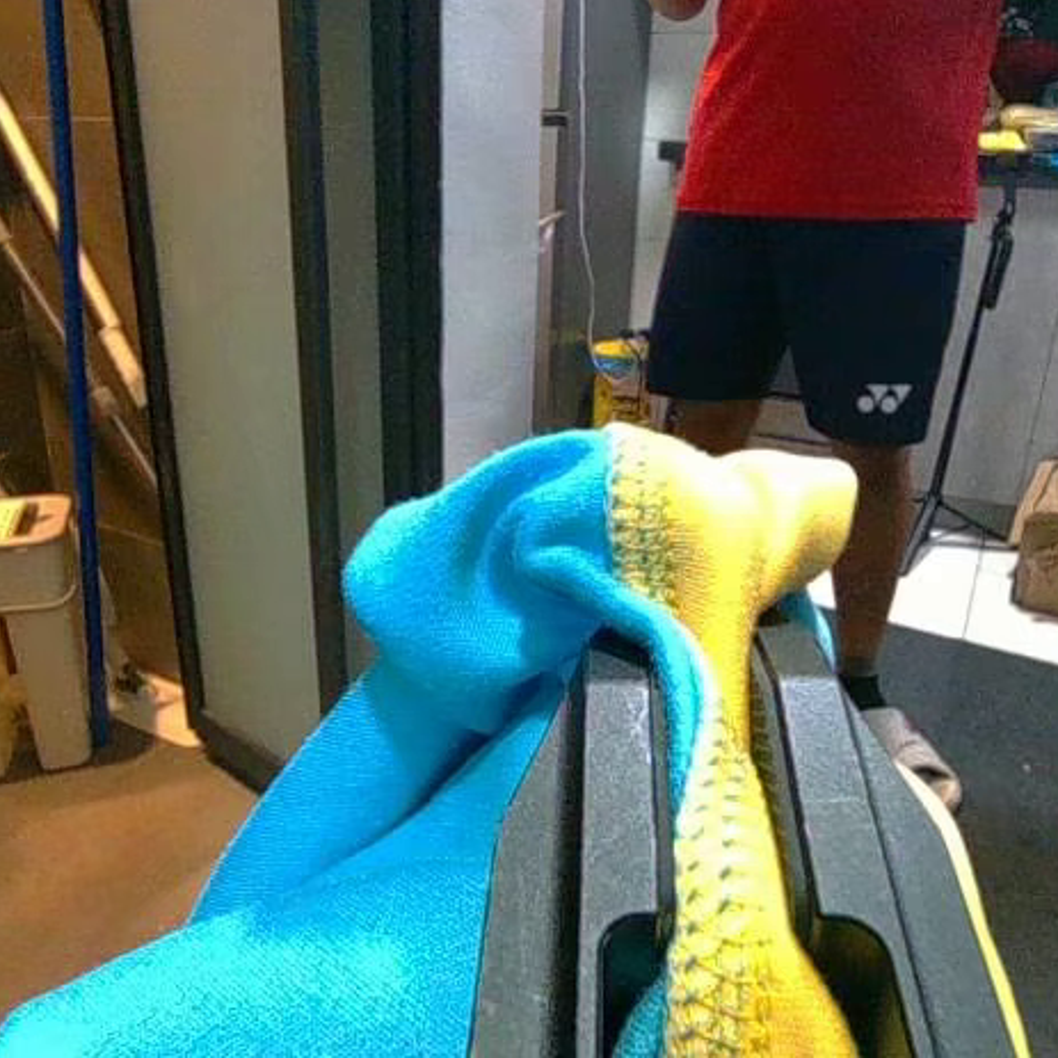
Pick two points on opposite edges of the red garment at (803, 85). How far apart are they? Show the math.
Actual span ≈ 30.5 cm
Opposite edges: (704, 73), (983, 108)
Span in the image = √((983 − 704)² + (108 − 73)²) = 281 px
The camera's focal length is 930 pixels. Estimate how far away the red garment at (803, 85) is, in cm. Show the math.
Distance = focal length × actual span / span in the image = 930 × 30.5 / 281 = 100.9 cm
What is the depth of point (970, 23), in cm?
94.4
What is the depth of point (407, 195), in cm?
92.4
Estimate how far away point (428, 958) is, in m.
0.09
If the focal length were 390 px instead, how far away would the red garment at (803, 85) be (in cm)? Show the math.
Distance = focal length × actual span / span in the image = 390 × 30.5 / 281 = 42.3 cm
